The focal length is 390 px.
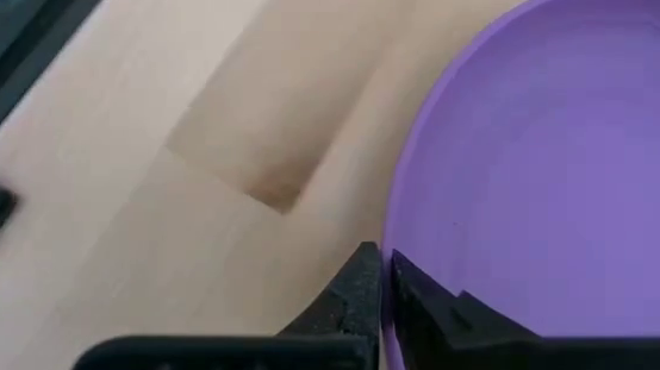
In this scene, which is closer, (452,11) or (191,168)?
(191,168)

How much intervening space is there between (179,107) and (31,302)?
7.5cm

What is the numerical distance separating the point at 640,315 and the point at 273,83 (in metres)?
0.15

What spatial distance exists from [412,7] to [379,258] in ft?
0.34

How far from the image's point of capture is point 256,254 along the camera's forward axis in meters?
0.13

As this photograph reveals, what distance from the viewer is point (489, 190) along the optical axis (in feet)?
0.42

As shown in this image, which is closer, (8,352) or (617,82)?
(8,352)

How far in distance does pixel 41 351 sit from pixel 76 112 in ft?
0.25

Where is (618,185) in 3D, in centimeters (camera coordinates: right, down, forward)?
(10.3, 0.0, 13.4)

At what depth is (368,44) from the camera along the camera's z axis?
0.14 m

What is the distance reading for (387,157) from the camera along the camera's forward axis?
0.453ft

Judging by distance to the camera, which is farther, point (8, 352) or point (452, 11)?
point (452, 11)

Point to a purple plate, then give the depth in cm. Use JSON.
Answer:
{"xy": [553, 152], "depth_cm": 13.4}

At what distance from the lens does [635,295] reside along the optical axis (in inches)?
5.07

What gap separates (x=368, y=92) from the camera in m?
0.14

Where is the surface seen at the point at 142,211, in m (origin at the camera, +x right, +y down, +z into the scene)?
(-0.060, 0.009, 0.126)

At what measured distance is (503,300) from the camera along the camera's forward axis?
0.12 meters

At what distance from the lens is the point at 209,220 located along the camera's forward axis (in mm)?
128
